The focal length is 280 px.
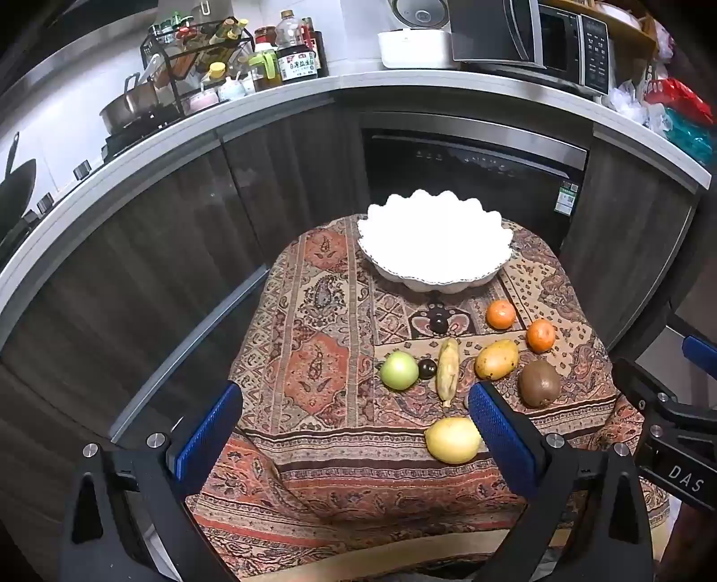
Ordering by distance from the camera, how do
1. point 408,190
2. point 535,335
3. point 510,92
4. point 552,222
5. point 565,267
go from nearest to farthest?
point 535,335, point 510,92, point 552,222, point 565,267, point 408,190

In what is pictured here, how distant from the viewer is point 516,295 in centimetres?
42.2

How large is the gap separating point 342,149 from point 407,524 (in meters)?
0.851

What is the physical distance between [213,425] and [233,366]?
14.30 inches

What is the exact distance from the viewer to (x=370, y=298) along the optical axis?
1.521 ft

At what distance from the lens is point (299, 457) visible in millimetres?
295

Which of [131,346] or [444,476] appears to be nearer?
[444,476]

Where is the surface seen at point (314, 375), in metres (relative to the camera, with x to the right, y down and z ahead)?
(-0.057, 0.100, 0.378)

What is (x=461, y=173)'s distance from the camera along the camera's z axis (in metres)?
0.604

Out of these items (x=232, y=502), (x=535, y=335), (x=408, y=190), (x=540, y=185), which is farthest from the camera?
(x=408, y=190)

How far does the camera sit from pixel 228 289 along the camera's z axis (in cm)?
58.4

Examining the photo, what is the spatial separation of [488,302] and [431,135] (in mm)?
447

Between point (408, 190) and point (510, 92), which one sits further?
point (408, 190)

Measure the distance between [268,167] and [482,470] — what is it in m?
0.668

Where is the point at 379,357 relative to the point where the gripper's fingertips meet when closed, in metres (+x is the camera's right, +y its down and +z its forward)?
(0.036, 0.041, 0.255)

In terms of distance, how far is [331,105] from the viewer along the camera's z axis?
599mm

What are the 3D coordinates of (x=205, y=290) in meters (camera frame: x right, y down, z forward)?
(-0.319, -0.029, 0.531)

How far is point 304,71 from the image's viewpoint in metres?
0.540

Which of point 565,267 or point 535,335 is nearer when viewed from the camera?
point 535,335

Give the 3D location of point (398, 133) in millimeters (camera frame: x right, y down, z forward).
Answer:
(116, -452, 622)

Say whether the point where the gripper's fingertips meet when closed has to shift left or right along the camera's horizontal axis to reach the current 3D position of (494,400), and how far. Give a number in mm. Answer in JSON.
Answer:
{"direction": "right", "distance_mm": 53}

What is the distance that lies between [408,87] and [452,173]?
25.3 cm

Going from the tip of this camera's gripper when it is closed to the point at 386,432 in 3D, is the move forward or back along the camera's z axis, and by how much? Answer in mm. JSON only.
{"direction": "forward", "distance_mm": 177}

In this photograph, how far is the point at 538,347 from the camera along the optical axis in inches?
12.93

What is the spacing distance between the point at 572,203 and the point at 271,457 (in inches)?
30.23

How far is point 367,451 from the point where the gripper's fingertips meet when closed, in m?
0.217

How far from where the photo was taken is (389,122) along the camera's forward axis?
60.8cm
